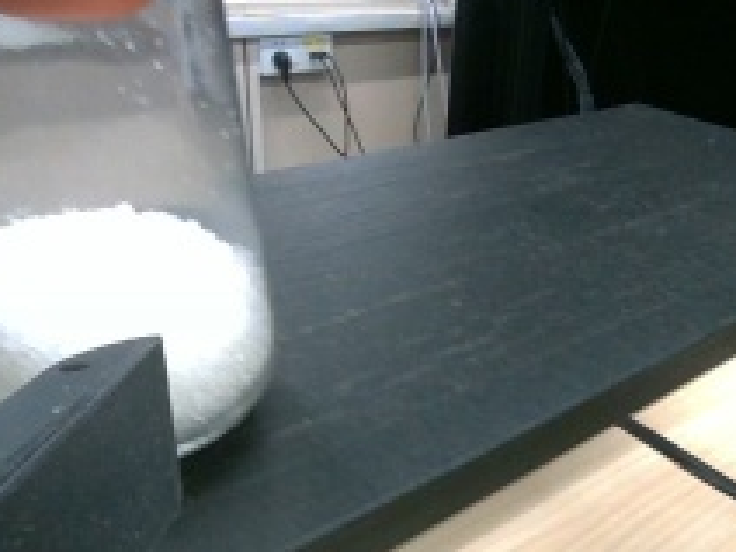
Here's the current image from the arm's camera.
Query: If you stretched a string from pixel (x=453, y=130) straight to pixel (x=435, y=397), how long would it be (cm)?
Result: Approx. 151.9 cm
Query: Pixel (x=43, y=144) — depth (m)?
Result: Approx. 0.132 m
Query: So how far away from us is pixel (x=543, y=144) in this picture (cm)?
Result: Approx. 38.5 cm
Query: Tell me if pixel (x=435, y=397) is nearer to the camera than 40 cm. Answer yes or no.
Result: Yes
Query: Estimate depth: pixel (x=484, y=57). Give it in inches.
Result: Approx. 62.1 in
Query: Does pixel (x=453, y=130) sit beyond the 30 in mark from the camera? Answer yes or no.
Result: Yes
